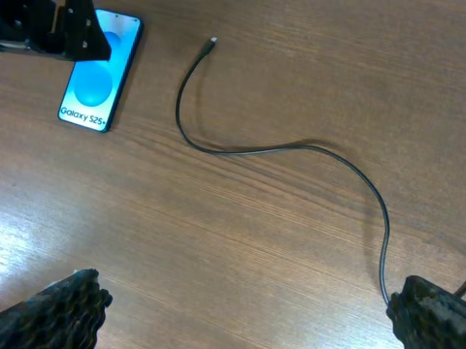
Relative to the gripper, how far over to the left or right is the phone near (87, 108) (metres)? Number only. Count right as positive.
-0.217
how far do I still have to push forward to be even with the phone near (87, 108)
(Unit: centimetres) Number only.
33.4
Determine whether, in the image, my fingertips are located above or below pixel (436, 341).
above
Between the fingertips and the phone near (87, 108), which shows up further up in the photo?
the phone near (87, 108)
